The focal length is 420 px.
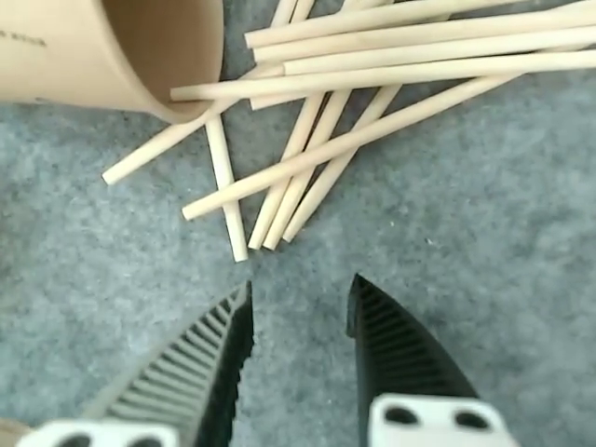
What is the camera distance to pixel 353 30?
11.0cm

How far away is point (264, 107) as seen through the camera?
12.4 centimetres

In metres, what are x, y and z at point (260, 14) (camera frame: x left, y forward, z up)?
(0.009, 0.123, 0.059)

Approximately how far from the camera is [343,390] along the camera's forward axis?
0.125 metres

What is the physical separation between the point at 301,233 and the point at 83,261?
0.067 m

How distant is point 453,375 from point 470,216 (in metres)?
0.056

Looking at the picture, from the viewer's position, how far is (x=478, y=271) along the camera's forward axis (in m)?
0.121

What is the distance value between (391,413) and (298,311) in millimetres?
59

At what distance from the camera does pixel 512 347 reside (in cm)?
12.2

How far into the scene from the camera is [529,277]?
12.1 cm

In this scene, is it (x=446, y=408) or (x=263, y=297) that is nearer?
(x=446, y=408)

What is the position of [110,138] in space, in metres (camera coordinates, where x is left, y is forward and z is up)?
(0.054, 0.126, 0.024)

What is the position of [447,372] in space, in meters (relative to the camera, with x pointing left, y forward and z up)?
(-0.029, 0.078, -0.028)

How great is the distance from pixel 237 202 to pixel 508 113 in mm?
80

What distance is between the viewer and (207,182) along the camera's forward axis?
0.126 metres

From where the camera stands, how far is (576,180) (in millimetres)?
118

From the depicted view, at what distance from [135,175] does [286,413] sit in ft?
0.276

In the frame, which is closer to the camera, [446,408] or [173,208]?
[446,408]

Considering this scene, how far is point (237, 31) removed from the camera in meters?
0.125

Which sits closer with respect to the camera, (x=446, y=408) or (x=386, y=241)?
(x=446, y=408)

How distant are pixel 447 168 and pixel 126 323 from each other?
0.105 m
